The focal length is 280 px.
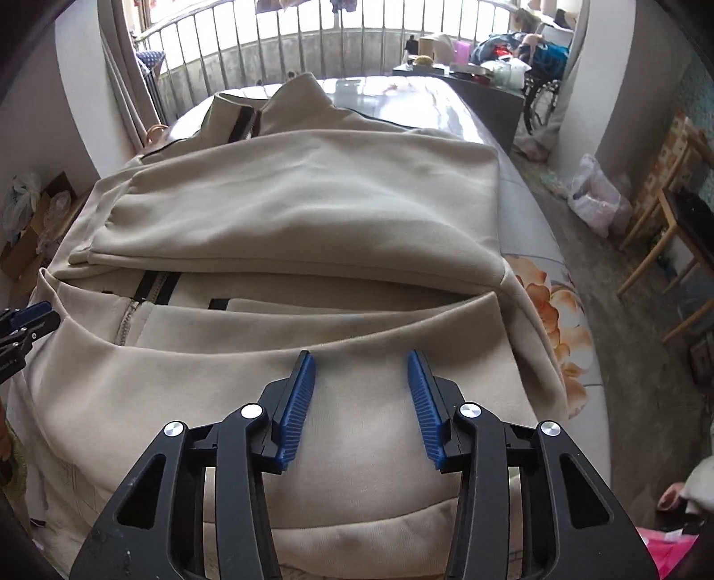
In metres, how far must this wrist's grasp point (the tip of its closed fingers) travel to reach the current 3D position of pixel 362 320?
0.024

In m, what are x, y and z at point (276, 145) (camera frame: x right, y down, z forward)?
(-0.081, -0.137, 0.218)

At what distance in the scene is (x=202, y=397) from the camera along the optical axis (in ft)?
0.364

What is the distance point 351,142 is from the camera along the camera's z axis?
22.1cm

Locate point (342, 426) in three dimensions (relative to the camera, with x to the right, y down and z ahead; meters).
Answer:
(-0.009, 0.056, 0.107)

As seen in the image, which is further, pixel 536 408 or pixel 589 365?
pixel 589 365

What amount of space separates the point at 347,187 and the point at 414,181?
5.5cm

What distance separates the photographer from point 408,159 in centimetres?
21.1

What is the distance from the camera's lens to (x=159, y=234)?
156 millimetres

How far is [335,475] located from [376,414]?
32 millimetres

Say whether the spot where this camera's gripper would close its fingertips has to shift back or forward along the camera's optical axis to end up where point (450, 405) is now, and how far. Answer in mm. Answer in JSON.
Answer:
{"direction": "back", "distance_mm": 48}

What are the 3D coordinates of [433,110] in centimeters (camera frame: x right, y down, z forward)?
(10.2, -26.8, 33.0)

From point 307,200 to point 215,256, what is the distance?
66 mm

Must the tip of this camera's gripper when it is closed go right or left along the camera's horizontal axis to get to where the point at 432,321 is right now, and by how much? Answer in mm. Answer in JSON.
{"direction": "right", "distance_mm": 30}

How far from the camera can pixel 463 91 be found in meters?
0.808

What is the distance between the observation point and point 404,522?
0.262ft

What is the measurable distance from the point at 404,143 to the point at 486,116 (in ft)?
3.201

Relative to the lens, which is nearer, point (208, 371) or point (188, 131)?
point (208, 371)

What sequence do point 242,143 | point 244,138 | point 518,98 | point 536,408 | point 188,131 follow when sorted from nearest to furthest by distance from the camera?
point 536,408 < point 242,143 < point 244,138 < point 188,131 < point 518,98

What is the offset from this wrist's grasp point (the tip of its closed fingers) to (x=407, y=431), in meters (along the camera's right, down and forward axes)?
(0.017, 0.021, -0.025)

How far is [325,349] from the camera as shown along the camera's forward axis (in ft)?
0.408

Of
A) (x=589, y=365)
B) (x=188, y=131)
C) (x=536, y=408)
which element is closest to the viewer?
(x=536, y=408)

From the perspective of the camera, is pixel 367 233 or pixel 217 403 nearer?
pixel 217 403

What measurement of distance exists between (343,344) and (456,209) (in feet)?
0.385

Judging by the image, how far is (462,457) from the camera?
6.2cm

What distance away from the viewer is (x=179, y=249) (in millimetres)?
150

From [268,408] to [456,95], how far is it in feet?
1.821
